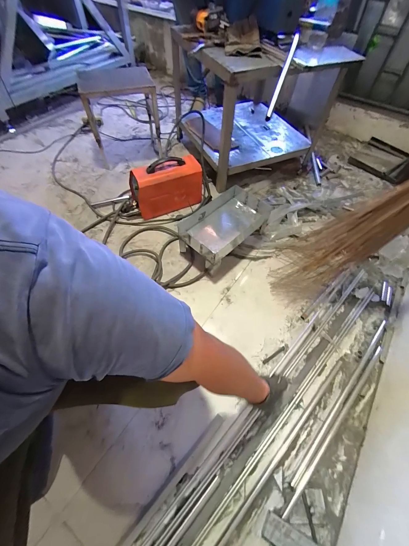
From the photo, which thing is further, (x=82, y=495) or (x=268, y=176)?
(x=268, y=176)

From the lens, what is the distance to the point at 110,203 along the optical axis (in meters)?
1.230

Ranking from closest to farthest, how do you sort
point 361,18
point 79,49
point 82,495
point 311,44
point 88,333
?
point 88,333, point 82,495, point 311,44, point 361,18, point 79,49

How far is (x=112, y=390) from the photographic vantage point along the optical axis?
509 mm

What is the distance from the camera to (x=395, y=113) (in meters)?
1.417

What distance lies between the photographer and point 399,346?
0.830 meters

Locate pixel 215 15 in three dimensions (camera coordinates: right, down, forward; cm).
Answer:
(4.5, -106.7, 99.6)

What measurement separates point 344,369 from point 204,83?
1.875 m

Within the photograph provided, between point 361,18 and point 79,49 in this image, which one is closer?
point 361,18

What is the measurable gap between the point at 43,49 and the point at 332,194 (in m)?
2.095

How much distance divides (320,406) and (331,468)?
0.510 ft

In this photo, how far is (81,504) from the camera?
2.054 ft

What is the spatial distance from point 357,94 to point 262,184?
0.901 meters

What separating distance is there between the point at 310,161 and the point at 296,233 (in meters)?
0.633

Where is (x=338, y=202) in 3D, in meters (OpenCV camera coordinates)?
(0.717, -0.377, 1.285)

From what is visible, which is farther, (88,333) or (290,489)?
(290,489)

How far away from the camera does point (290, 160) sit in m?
1.366

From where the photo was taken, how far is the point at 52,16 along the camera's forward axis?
1808 millimetres

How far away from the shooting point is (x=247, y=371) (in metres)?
0.497

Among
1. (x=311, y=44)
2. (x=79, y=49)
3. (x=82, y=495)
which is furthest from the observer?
(x=79, y=49)

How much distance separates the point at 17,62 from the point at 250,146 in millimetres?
1930

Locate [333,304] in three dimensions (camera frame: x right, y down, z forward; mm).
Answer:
(516, 128, 960)

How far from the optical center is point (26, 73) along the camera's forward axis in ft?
5.342
